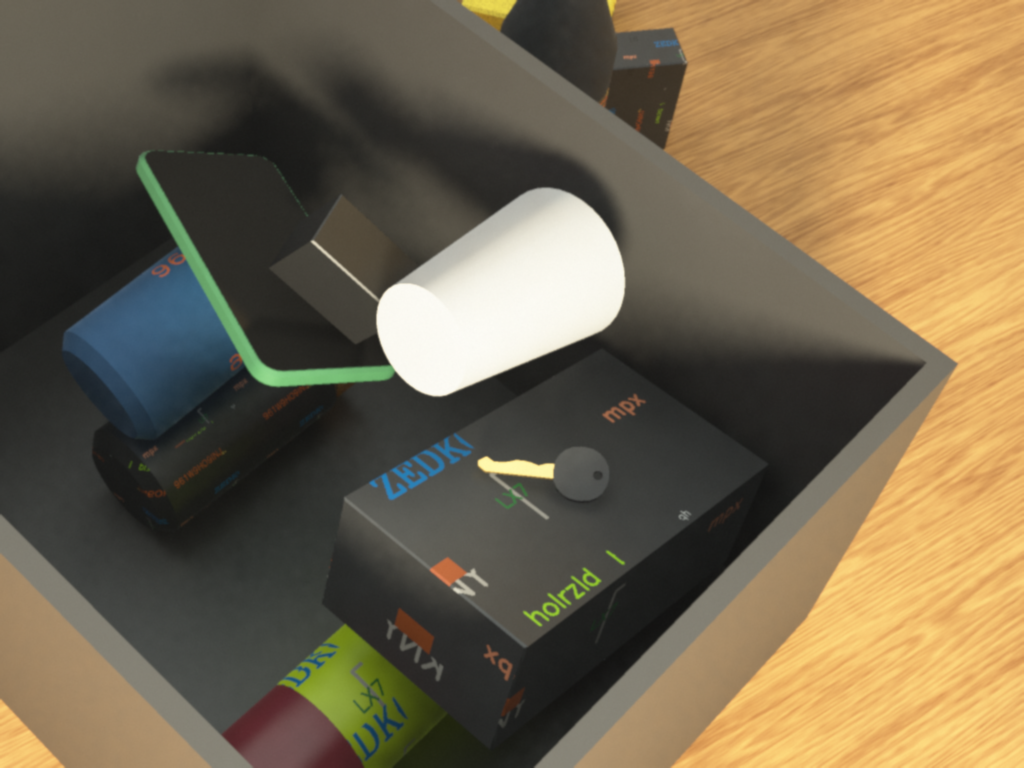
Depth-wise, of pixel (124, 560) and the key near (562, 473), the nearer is the key near (562, 473).
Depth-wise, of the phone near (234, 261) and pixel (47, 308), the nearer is the phone near (234, 261).
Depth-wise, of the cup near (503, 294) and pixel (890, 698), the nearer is the cup near (503, 294).
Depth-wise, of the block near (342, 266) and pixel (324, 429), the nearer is the block near (342, 266).
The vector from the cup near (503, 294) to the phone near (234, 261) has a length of 128 mm.
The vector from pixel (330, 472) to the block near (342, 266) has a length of 196 mm.
